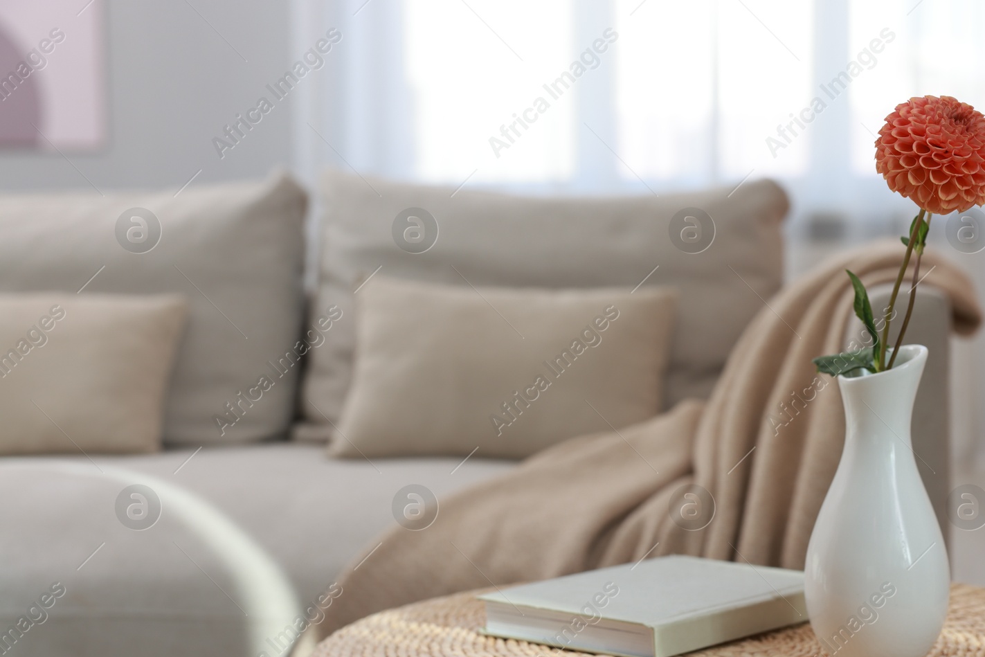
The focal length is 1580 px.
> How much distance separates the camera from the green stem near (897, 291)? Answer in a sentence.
The distance between the lens and the green stem near (897, 291) is 100.4 cm.
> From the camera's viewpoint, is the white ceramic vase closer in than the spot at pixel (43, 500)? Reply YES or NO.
YES.
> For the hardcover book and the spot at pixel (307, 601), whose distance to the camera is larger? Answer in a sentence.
Comparing the spot at pixel (307, 601) and the hardcover book, the more distant object is the spot at pixel (307, 601).
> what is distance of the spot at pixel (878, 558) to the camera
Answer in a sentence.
Seen from the camera, the spot at pixel (878, 558) lies at a depth of 105.1 cm.
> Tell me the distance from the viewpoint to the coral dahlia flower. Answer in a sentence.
In this image, the depth of the coral dahlia flower is roughly 100.6 cm.
